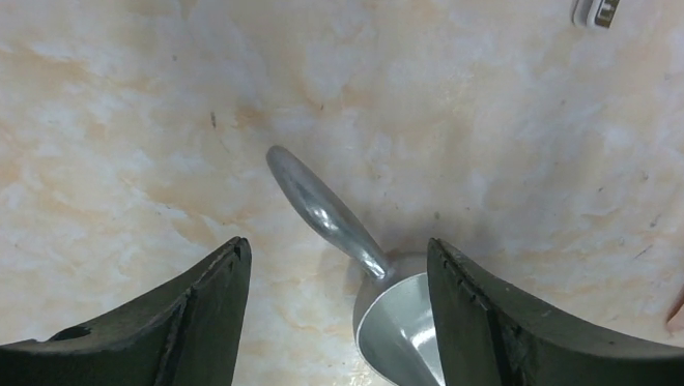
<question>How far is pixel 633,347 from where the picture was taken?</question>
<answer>Approximately 6 centimetres.</answer>
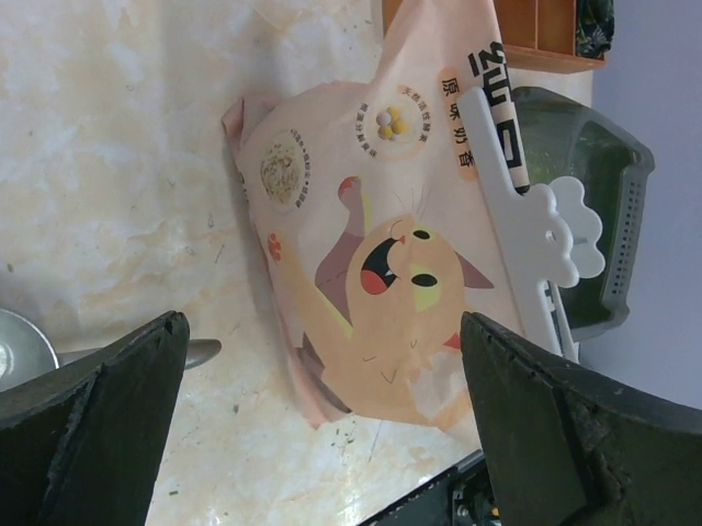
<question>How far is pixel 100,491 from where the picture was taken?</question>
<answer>Approximately 9 centimetres.</answer>
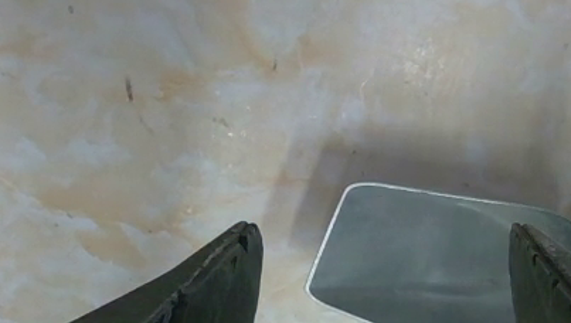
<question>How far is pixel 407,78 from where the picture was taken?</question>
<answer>Approximately 26 centimetres.</answer>
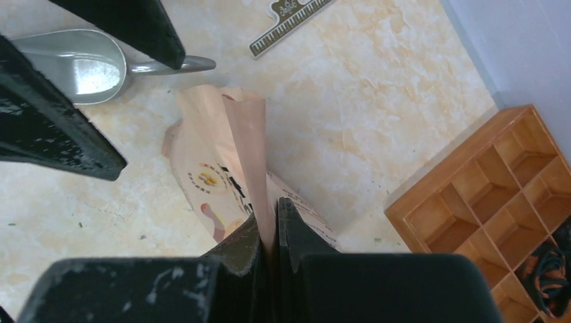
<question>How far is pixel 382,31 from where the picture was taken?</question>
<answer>Approximately 42 centimetres.</answer>
